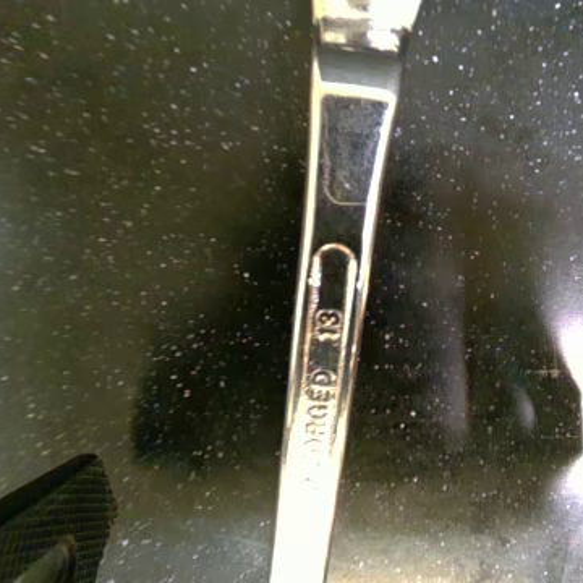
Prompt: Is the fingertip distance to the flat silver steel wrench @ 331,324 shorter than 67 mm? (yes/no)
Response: Yes.

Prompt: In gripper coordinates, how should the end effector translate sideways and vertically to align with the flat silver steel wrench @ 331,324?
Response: Left: 5 mm and up: 24 mm.

